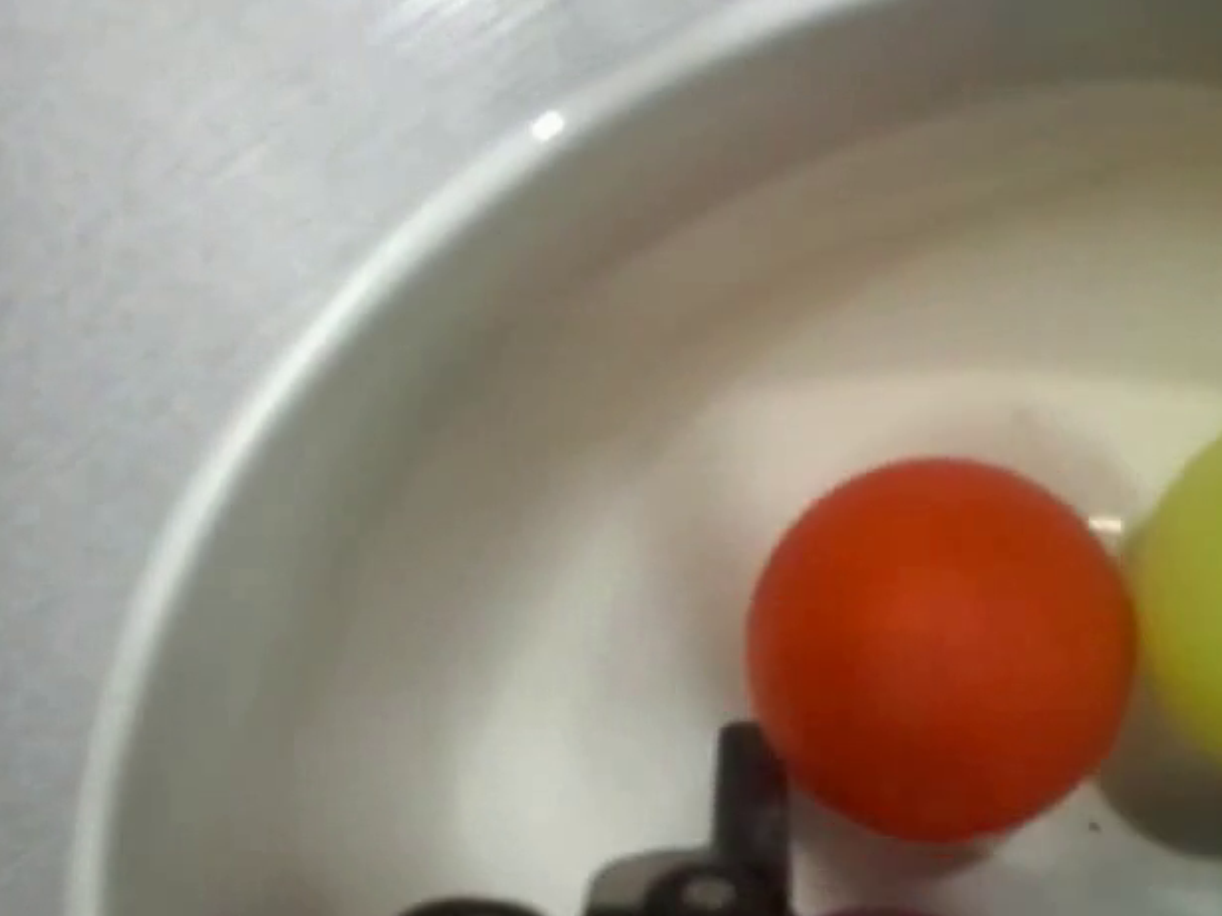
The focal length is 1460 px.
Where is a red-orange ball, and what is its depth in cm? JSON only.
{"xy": [938, 609], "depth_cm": 14.3}
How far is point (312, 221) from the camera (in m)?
0.18
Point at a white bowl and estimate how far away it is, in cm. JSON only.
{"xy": [990, 225], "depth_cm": 15.9}
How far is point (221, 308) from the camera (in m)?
0.18
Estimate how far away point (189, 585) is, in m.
0.13
